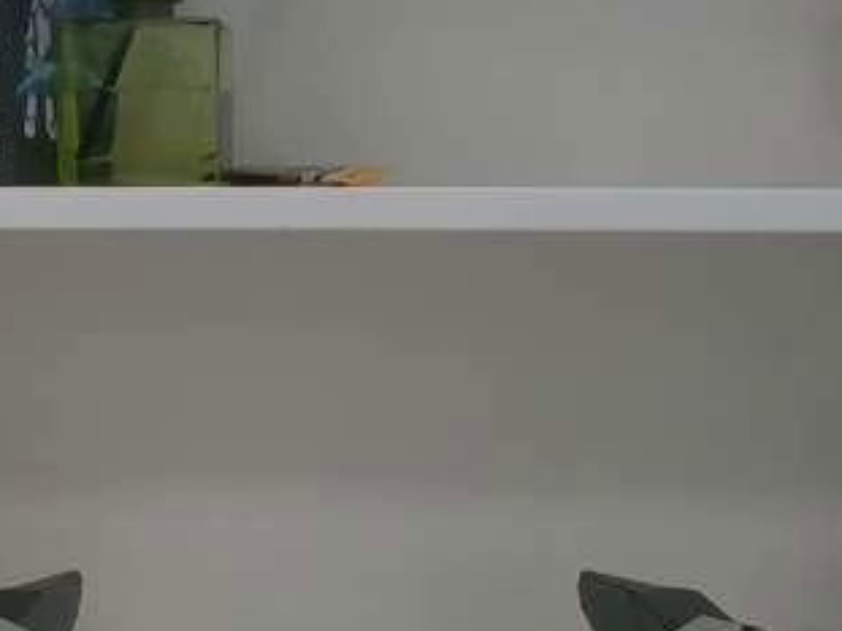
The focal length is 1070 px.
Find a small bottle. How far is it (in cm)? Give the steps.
Pixel: (144, 88)
Opposite edges: (58, 74), (226, 74)
Span in the image = 226 - 58 = 168 px
True span ≈ 9.1 cm
Distance = focal length · true span / span in the image = 1070 · 9.1 / 168 = 58.0 cm
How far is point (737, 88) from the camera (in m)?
0.681
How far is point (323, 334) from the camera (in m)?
0.718
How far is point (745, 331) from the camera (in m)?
0.703
